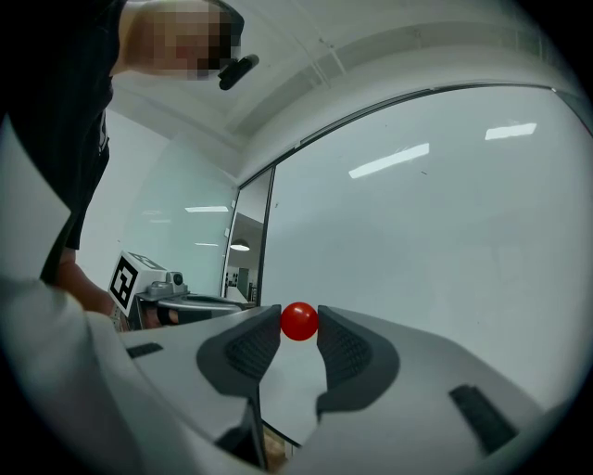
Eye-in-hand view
Operator: From the camera, how far is the spot at (293, 252) (centimetres)?
Robot: Looks like 33.2 cm.
Operator: Looking at this photo, is the spot at (258, 205) or the spot at (276, 241) farther from where the picture was taken?
Robot: The spot at (258, 205), it's more distant.
Operator: How far does the spot at (308, 150) lie from the point of view of this shot (centimetres)?
Robot: 40.9 cm or so.
Operator: What is the direct line distance between the spot at (308, 150) and the spot at (258, 205) (centimetres)?
Robot: approx 176.8 cm
Operator: Tell me how far into the scene the spot at (337, 283) sits, measured from the camera. (Unit: centimetres)
Robot: The spot at (337, 283) sits about 24.2 cm away.
Operator: So which is further, the spot at (251, 213) or the spot at (394, 163)?
Robot: The more distant is the spot at (251, 213).
Operator: Estimate the true distance between the spot at (251, 213) and the spot at (337, 283). (Unit: centimetres)
Robot: Somewhere around 194.1 cm.
